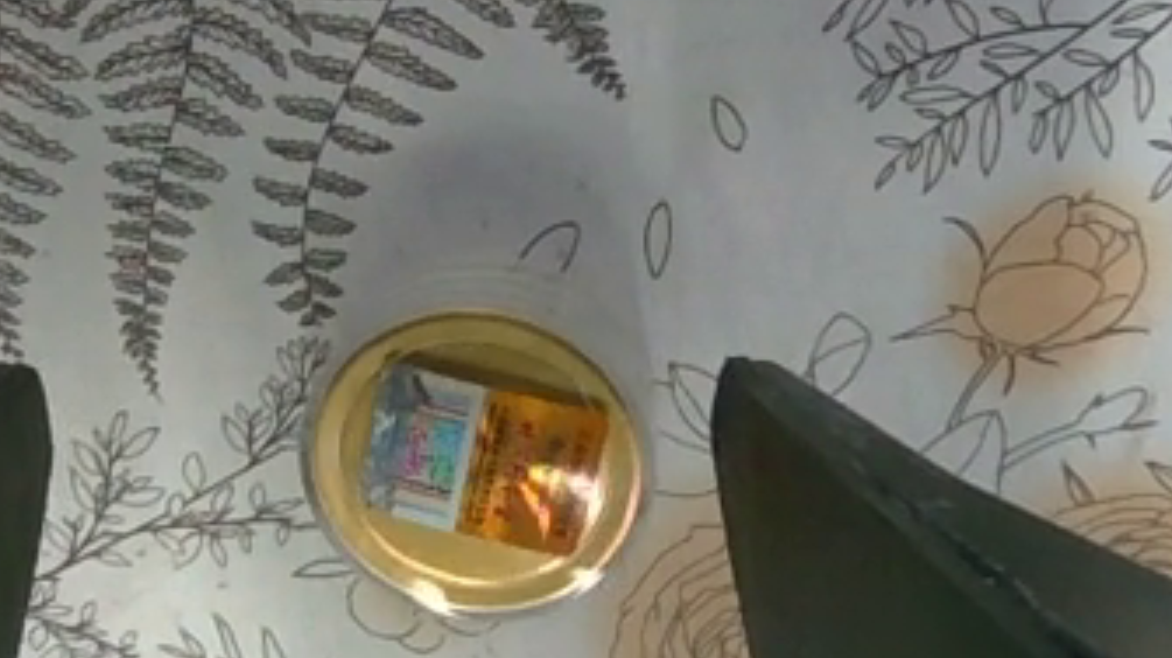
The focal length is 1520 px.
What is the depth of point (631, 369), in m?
0.176
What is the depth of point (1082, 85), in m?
0.158
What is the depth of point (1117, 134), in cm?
15.9
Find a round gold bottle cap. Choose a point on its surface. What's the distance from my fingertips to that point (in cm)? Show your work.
Where the fingertips would meet: at (376, 399), depth: about 14.9 cm
Round gold bottle cap: at (467, 425), depth: about 16.4 cm
Forward = object depth - fingertip depth = 16.4 - 14.9 = 1.5 cm
Right of the fingertips: about 1.0 cm
Down from the fingertips: about 0.5 cm
Total distance = sqrt(forward^2 + right^2 + down^2) = sqrt(1.5^2 + 1.0^2 + 0.5^2) = 1.9 cm
